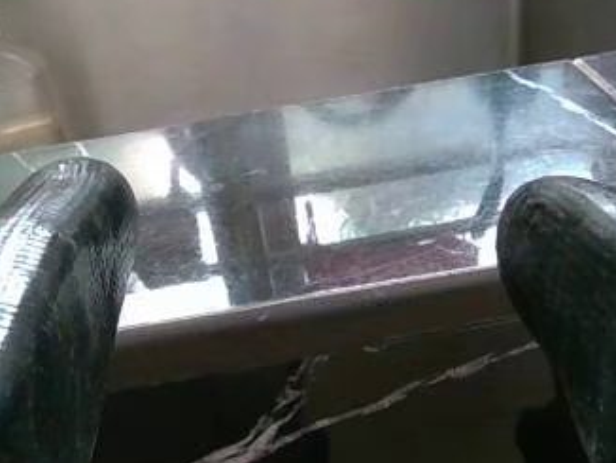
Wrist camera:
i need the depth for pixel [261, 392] Roughly 15.1 centimetres.
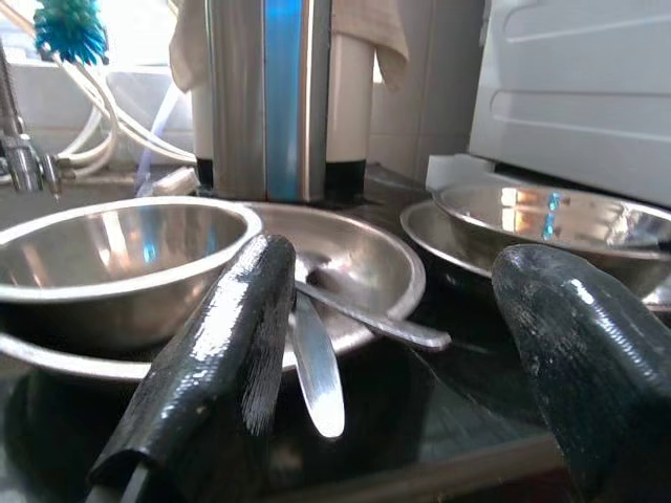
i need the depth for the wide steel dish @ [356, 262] Roughly 24.8 centimetres.
